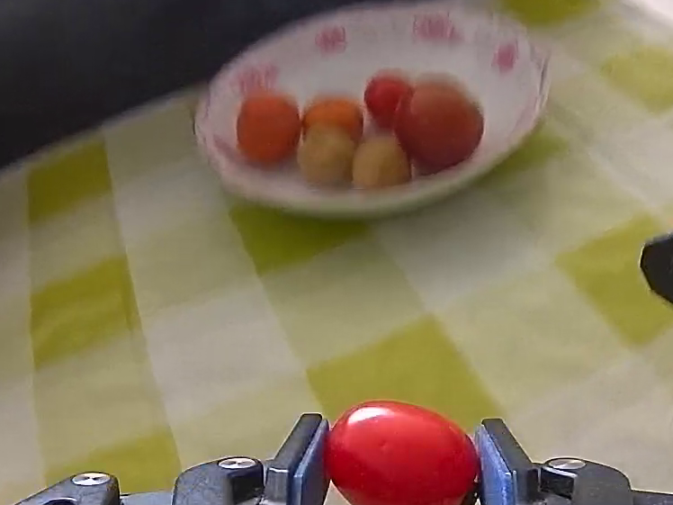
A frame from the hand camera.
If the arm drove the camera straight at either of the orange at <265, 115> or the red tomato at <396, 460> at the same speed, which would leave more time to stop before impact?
the orange
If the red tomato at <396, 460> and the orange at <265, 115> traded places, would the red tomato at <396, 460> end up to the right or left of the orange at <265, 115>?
left
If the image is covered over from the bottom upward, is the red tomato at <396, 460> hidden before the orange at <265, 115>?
yes
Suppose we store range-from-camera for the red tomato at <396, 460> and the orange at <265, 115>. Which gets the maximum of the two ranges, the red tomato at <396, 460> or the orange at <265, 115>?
the orange
